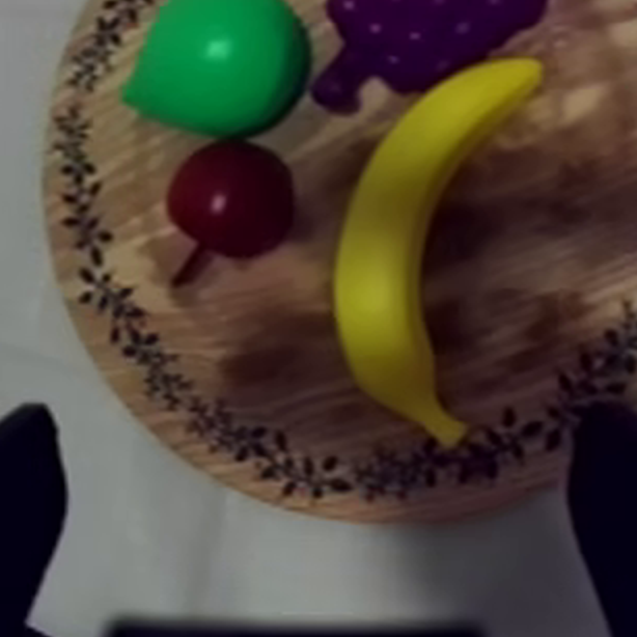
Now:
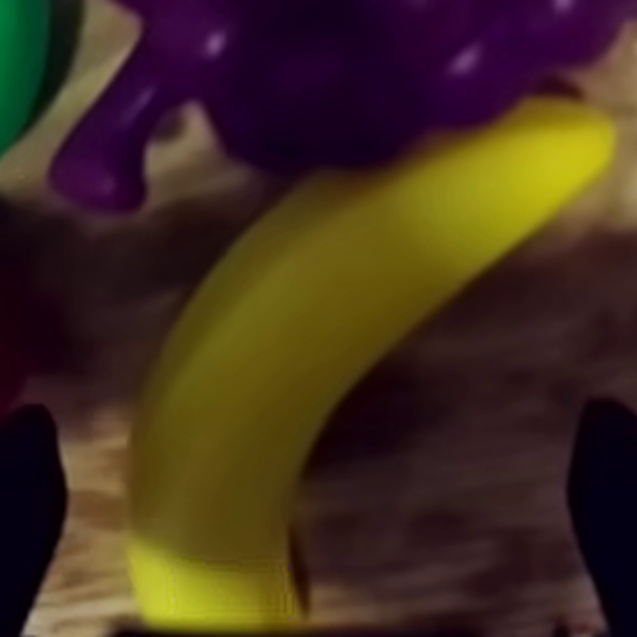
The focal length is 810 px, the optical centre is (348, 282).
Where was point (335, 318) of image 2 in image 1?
[430, 136]
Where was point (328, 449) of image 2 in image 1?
[440, 260]
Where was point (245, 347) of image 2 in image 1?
[394, 152]
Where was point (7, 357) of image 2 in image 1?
[278, 201]
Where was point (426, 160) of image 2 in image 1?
[459, 75]
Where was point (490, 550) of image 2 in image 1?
[535, 310]
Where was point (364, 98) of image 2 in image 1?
[429, 42]
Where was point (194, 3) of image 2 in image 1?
[366, 17]
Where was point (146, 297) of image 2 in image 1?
[344, 191]
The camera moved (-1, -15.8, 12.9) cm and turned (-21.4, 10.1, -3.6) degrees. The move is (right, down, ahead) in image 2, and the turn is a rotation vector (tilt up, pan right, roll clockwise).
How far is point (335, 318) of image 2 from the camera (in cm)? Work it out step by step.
Same point in image 1: (430, 136)
Lens distortion: small
With the camera's turn undone = (430, 136) rotated by (21.4, -10.1, 3.6) degrees = (308, -214)
Parallax in y = -214 - 318 = -532 px
Pixels from centre = -214 - 282 = -496 px
Depth = (focal length * move down - pixels from centre * move ahead) / parallax = (810 * (-15.8) - (-496) * 12.9) / (-532) = (-12798 - (-6398.4)) / (-532) = -6399.6 / (-532) = 12.0 cm
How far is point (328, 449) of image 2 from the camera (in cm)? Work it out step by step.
Same point in image 1: (440, 260)
Lens distortion: small
With the camera's turn undone = (440, 260) rotated by (21.4, -10.1, 3.6) degrees = (308, -59)
Parallax in y = -59 - 449 = -508 px
Pixels from centre = -59 - 282 = -341 px
Depth = (focal length * move down - pixels from centre * move ahead) / parallax = (810 * (-15.8) - (-341) * 12.9) / (-508) = (-12798 - (-4398.9)) / (-508) = -8399.1 / (-508) = 16.5 cm
